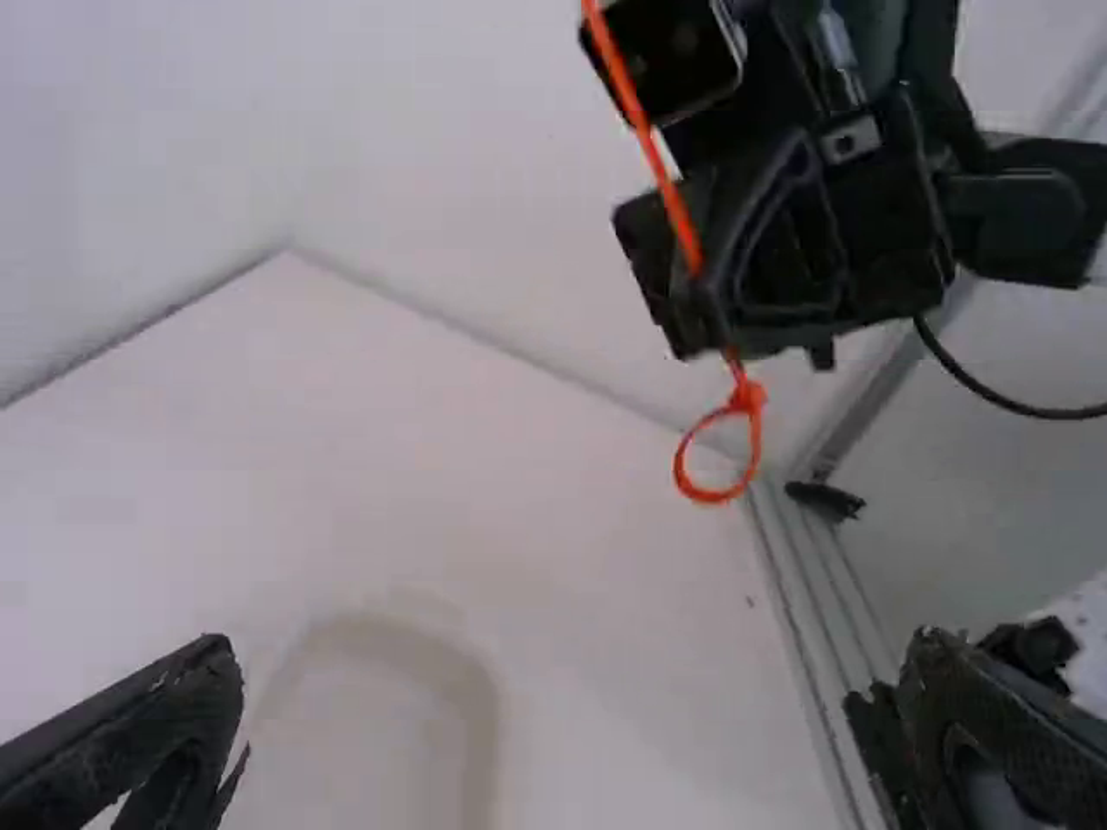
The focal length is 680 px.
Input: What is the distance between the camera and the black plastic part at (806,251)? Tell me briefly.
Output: The z-distance from the camera to the black plastic part at (806,251) is 21.2 cm.
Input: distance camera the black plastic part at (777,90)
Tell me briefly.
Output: The z-distance from the camera to the black plastic part at (777,90) is 23.0 cm.
